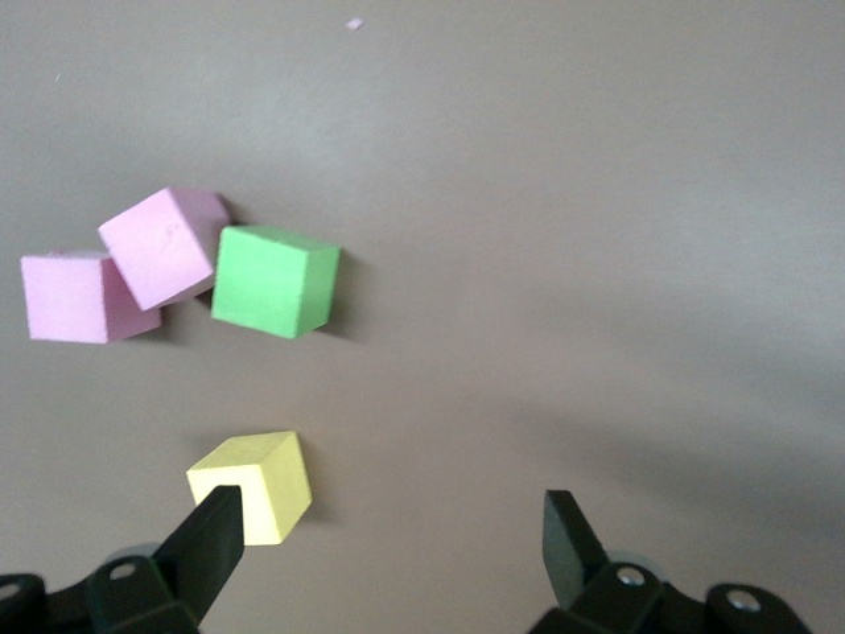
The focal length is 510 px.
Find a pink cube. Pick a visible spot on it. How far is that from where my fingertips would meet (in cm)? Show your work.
Where the fingertips would meet: at (394, 516), depth: about 16.4 cm
Pink cube: at (81, 300), depth: about 35.2 cm
Forward = object depth - fingertip depth = 35.2 - 16.4 = 18.8 cm
Right of the fingertips: about -23.0 cm
Down from the fingertips: about -7.8 cm
Straight-line distance = sqrt(forward^2 + right^2 + down^2) = sqrt(18.8^2 + (-23.0)^2 + (-7.8)^2) = 30.7 cm
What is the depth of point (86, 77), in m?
0.38
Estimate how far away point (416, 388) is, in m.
0.39
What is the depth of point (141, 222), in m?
0.34
